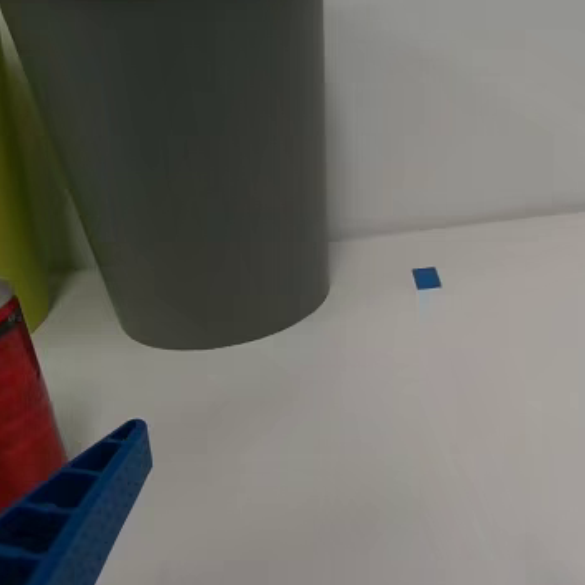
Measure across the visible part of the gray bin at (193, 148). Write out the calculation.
Physical span: about 16.0 cm
Edge pixels: (66, 171), (323, 153)
Span in pixels = sqrt((323 - 66)^2 + (171 - 153)^2) = 258 px
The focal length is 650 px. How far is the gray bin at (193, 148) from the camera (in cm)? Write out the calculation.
Depth = focal length * physical span / span in pixels = 650 * 16.0 / 258 = 40.3 cm
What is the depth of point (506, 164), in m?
0.595
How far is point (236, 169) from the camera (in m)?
0.386
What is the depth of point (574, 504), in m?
0.284
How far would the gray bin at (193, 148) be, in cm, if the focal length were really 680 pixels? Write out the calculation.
Depth = focal length * physical span / span in pixels = 680 * 16.0 / 258 = 42.2 cm
